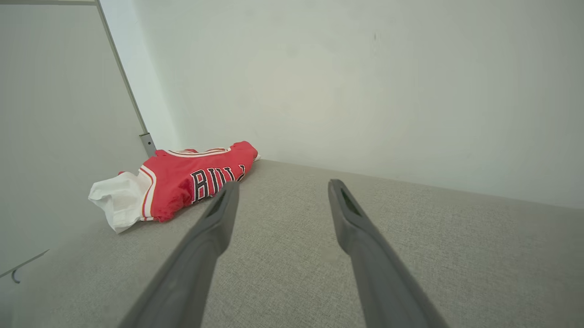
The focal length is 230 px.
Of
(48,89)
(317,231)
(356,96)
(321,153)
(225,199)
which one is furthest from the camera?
(48,89)

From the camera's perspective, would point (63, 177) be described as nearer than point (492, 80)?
No

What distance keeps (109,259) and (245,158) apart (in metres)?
0.284

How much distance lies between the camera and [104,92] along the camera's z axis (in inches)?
32.91

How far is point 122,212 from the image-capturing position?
1.178 ft

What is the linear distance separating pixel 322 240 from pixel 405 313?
0.207 m

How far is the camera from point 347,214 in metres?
0.088

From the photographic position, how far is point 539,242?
0.695 ft

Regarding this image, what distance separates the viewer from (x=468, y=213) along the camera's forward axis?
26.9 cm

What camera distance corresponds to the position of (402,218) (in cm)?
27.5

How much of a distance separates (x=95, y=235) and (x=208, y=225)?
0.437 m

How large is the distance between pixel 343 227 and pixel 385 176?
51.5 centimetres

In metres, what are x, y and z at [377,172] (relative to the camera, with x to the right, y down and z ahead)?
(0.214, -0.022, 0.563)

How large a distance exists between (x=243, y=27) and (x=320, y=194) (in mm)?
561

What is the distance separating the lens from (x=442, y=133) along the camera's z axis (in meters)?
0.447

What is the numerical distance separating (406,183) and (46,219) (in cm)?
117.7

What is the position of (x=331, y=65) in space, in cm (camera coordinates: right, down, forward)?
(9.1, -27.6, 52.5)

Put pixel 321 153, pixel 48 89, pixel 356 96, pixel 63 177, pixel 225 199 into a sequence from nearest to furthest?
pixel 225 199, pixel 356 96, pixel 321 153, pixel 48 89, pixel 63 177

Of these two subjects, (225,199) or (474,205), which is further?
(474,205)

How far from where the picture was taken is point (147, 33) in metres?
0.898

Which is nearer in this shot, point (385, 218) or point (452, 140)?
point (385, 218)

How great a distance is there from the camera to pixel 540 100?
343 mm

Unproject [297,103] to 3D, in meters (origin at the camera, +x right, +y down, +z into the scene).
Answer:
(0.013, -0.217, 0.620)
